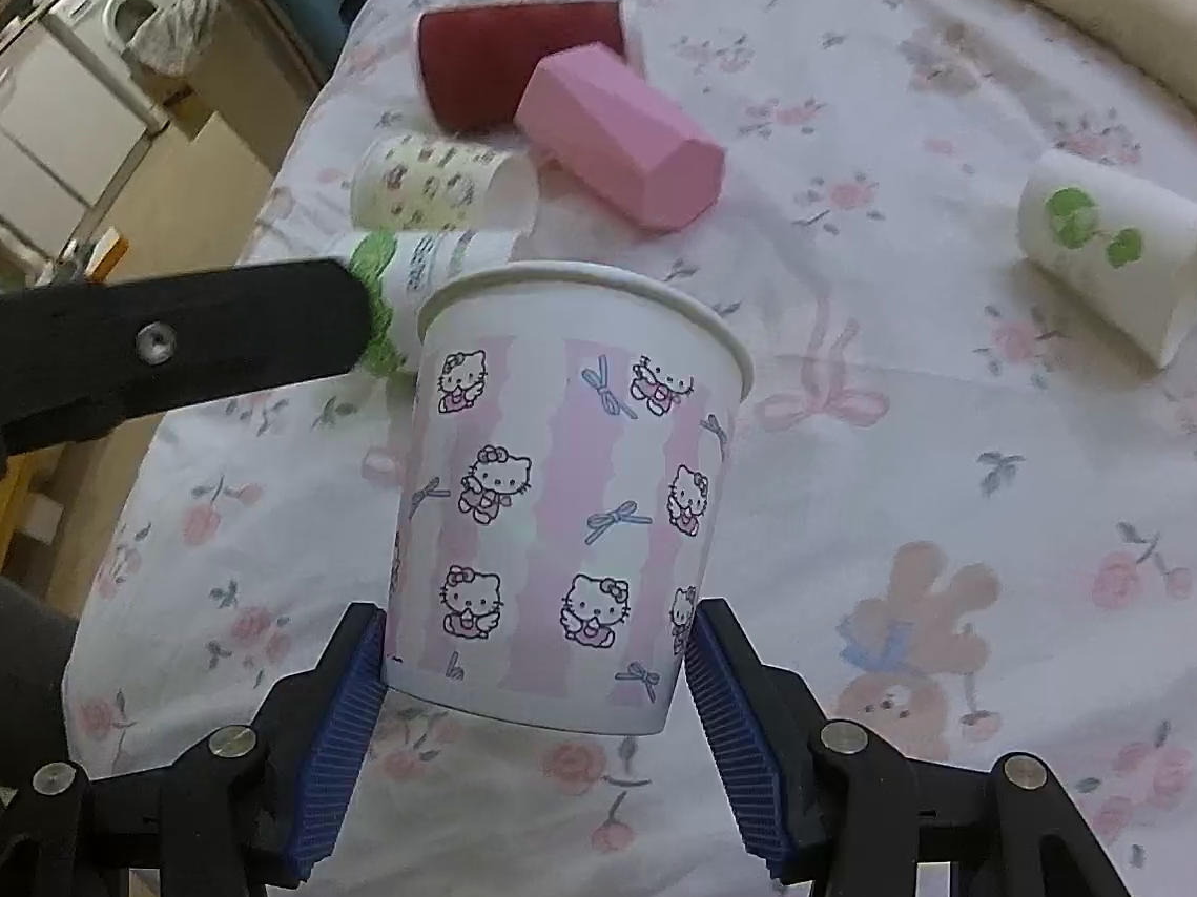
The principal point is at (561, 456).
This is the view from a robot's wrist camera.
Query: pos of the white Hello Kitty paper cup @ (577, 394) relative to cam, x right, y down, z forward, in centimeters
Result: [0.6, -0.8, 9.6]
